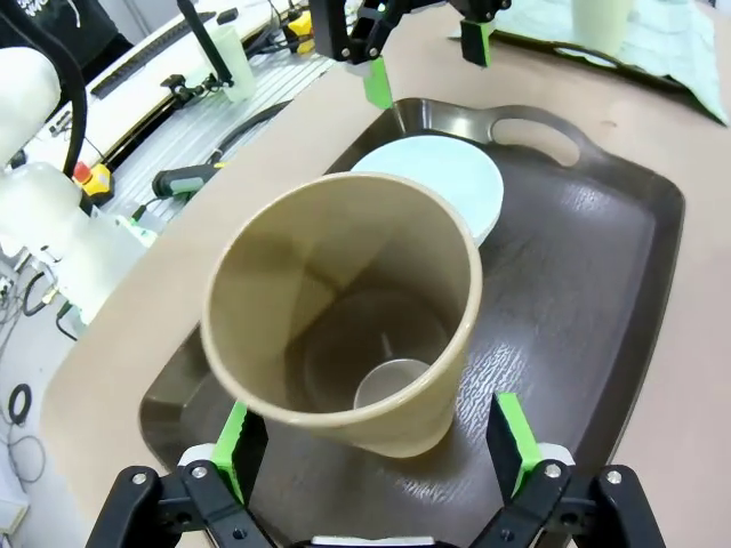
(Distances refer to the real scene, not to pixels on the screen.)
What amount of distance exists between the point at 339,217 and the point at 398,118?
0.286m

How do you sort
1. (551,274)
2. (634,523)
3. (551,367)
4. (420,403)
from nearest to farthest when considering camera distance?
1. (634,523)
2. (420,403)
3. (551,367)
4. (551,274)

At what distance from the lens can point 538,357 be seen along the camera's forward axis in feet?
0.828

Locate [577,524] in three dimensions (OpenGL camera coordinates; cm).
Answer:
(5.4, -6.3, -8.6)

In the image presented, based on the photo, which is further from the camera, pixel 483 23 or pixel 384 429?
pixel 483 23

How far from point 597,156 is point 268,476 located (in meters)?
0.356

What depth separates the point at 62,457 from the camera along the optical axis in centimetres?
29.0

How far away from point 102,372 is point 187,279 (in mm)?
126

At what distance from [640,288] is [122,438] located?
426 millimetres

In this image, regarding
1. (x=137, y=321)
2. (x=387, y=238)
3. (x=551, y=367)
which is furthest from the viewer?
(x=137, y=321)

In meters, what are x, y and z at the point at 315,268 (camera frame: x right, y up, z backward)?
(-0.020, 0.006, -0.152)

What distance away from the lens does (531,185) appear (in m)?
0.325

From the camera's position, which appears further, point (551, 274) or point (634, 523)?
point (551, 274)

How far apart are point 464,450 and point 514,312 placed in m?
0.100

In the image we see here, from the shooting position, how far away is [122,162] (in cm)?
79.9

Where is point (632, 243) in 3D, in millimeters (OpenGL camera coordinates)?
(204, 31, -278)

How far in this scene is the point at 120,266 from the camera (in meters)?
0.522

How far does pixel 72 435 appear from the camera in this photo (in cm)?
30.0

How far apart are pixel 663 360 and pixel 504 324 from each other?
4.69 inches

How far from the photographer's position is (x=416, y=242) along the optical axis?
0.453 ft

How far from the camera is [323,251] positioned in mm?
149

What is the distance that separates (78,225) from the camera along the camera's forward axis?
43.9 centimetres

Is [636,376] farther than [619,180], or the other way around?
[619,180]
